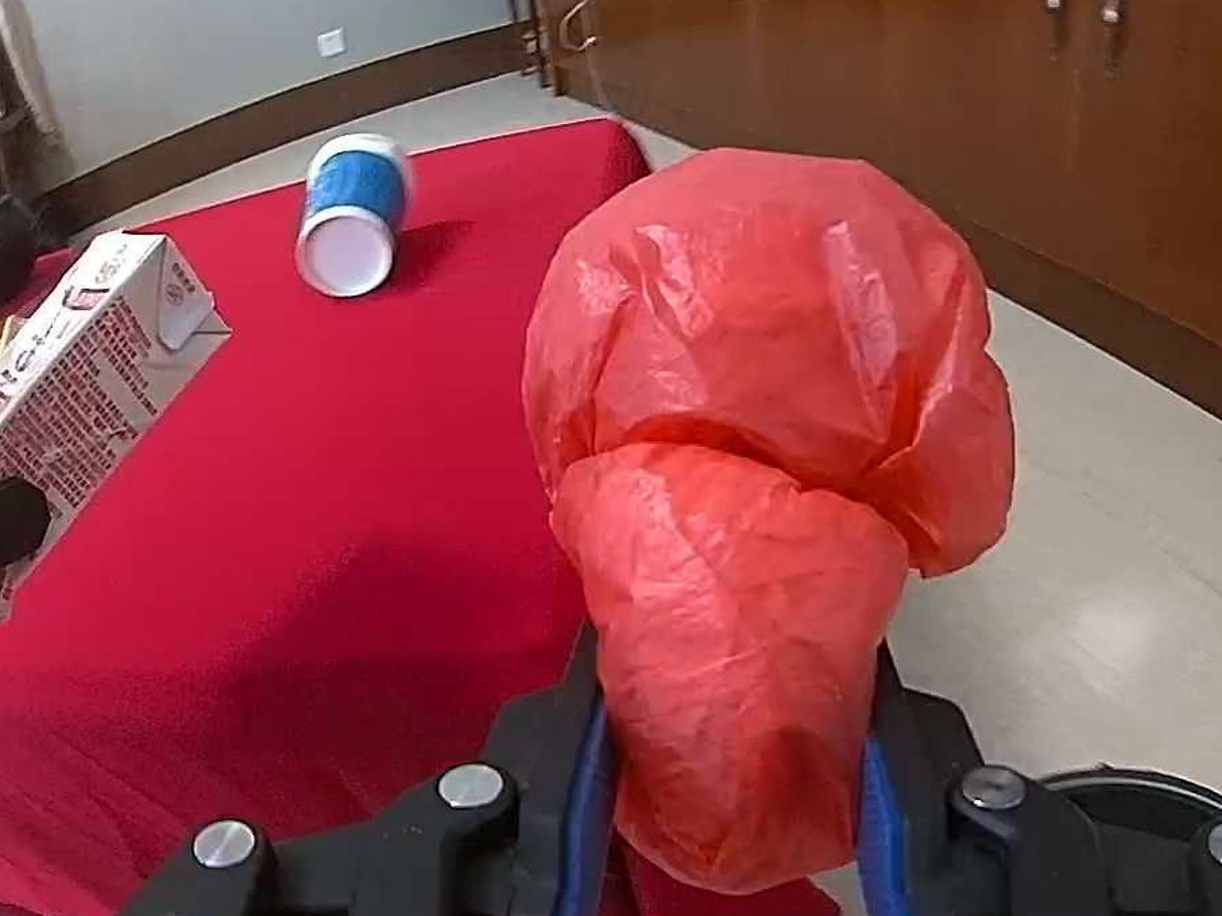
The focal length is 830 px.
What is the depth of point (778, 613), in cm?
9.4
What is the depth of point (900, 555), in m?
0.10
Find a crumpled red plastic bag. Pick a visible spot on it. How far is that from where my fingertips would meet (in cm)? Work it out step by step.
Where the fingertips would meet: at (730, 646), depth ≈ 12.9 cm
Crumpled red plastic bag: at (770, 513), depth ≈ 9.8 cm
Ahead = object depth − fingertip depth = 9.8 − 12.9 = -3.1 cm
Right of the fingertips ≈ 0.5 cm
Down from the fingertips ≈ -2.5 cm
Total distance = √(ahead² + right² + down²) = √((-3.1)² + 0.5² + (-2.5)²) = 4.0 cm
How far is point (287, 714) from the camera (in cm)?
22.3
